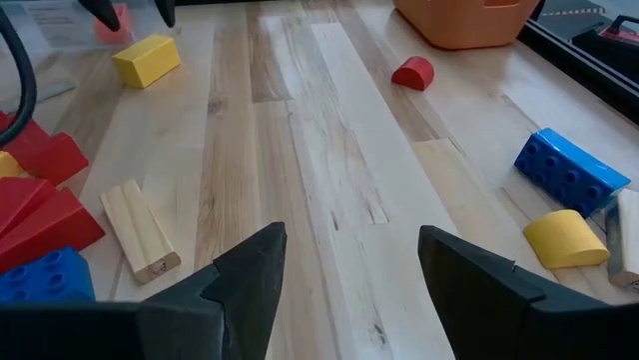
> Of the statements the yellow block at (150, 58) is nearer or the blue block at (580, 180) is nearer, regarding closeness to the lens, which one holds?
The blue block is nearer
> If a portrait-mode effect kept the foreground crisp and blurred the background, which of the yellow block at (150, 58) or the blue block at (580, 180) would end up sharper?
The blue block
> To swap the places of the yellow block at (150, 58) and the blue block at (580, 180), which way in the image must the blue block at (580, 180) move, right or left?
Left
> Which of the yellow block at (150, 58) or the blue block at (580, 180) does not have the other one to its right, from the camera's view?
The blue block
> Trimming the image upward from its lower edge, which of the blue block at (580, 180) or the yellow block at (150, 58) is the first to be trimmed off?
The blue block
